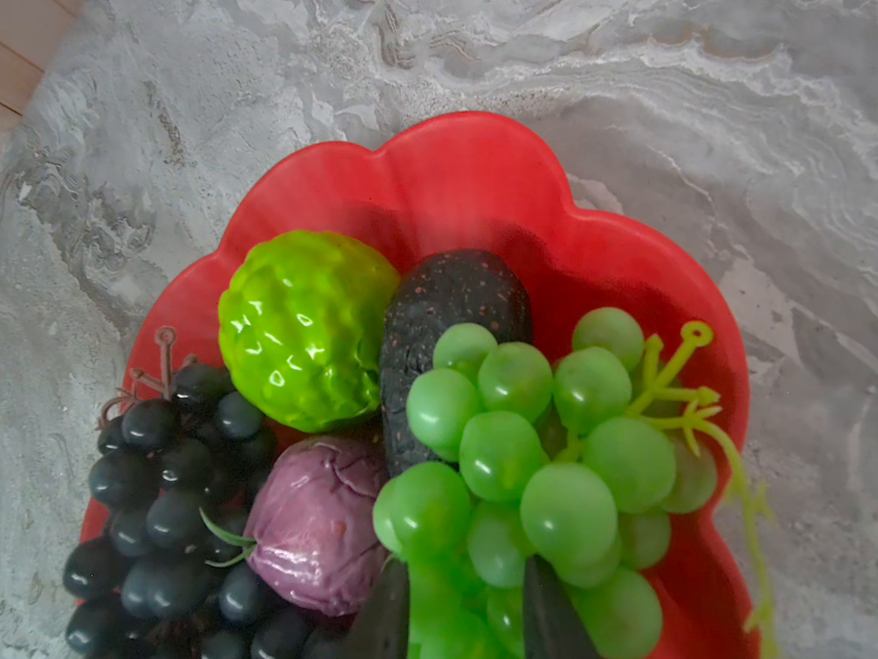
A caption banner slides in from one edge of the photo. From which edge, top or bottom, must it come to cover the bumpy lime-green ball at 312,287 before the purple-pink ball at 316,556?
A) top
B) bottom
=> A)
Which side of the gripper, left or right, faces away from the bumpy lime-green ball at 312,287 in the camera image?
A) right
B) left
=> A)
